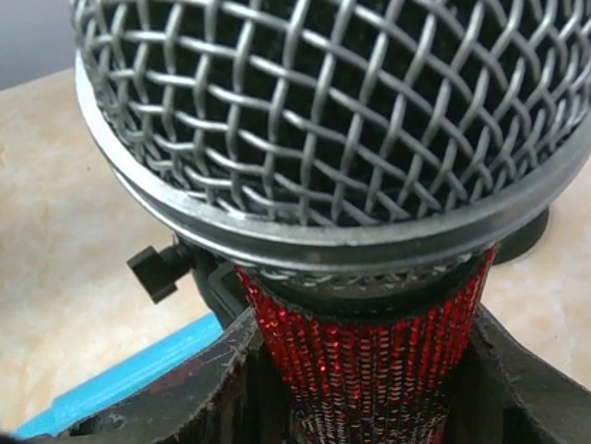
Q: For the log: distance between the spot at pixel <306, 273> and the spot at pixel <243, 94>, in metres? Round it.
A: Around 0.02 metres, point to point.
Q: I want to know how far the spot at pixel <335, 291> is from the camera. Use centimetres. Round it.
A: About 7 centimetres.
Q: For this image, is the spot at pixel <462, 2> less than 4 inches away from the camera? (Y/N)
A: Y
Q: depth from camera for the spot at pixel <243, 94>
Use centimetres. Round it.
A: The depth is 6 centimetres.
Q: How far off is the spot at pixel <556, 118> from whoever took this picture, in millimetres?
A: 60 millimetres from the camera.
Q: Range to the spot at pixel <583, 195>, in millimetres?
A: Its depth is about 431 millimetres.
